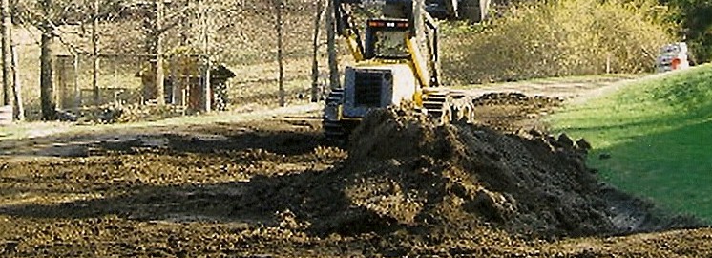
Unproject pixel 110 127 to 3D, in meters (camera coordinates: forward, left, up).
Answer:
(23.29, 5.16, 0.03)

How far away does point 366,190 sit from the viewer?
12.1m

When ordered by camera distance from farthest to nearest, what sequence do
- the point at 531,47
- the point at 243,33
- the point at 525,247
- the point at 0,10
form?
the point at 243,33, the point at 531,47, the point at 0,10, the point at 525,247

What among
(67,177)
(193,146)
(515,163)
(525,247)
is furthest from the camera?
(193,146)

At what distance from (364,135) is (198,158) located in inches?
171

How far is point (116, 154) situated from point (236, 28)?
2396 cm

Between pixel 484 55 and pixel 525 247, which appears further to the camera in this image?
pixel 484 55

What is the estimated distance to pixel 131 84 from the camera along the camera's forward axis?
142 ft

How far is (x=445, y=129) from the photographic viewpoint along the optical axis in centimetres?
1289

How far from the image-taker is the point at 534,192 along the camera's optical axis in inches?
492

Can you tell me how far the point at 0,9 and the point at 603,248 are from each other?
2184 cm

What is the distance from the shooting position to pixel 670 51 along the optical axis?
32.8 meters

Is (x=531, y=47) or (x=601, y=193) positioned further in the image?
(x=531, y=47)

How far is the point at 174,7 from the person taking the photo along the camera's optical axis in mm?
34027

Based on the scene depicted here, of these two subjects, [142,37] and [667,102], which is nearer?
[667,102]

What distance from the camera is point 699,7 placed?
38.9m

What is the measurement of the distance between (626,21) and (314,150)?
804 inches

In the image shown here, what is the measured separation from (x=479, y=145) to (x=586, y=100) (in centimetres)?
1218

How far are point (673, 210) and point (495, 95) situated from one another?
14939 millimetres

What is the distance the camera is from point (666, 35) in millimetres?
36837

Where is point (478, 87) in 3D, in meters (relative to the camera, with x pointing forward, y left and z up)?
(31.26, -3.41, 1.16)

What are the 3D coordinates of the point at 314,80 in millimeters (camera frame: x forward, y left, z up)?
(35387, 1318, 1528)

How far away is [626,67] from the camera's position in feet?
119
